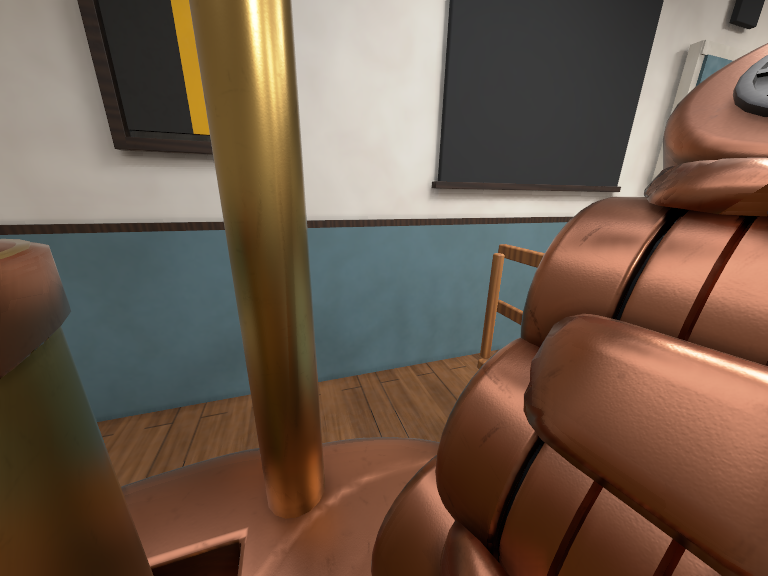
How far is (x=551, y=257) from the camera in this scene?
0.363ft

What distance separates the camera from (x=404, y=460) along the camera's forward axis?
11.86 inches

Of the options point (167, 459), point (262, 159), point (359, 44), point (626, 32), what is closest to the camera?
point (262, 159)

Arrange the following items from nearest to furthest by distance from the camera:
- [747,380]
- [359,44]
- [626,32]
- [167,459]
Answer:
1. [747,380]
2. [167,459]
3. [359,44]
4. [626,32]

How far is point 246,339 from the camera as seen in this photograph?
7.78 inches

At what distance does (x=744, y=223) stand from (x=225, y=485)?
1.238ft

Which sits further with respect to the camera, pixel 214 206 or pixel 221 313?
pixel 221 313

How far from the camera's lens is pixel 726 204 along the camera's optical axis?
3.23 inches

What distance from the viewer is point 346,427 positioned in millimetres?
1533

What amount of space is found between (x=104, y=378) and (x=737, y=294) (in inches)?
84.55

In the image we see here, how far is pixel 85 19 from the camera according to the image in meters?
1.08

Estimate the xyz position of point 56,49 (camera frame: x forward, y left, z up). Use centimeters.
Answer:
(111.7, 127.0, 92.5)

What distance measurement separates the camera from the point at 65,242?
1.28 metres

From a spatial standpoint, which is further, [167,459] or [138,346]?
[138,346]

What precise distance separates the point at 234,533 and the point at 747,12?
3898 mm

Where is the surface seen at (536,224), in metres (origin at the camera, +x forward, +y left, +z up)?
(2.070, -1.096, 0.456)

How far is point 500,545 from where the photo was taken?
0.299 ft

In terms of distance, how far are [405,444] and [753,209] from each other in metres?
0.32

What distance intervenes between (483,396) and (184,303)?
176.9 centimetres

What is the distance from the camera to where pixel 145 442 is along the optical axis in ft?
4.68

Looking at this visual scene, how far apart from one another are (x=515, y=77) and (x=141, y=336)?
2.50 meters

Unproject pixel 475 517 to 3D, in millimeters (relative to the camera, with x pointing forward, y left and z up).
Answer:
(99, -31, -79)

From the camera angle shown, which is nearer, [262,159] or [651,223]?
[651,223]
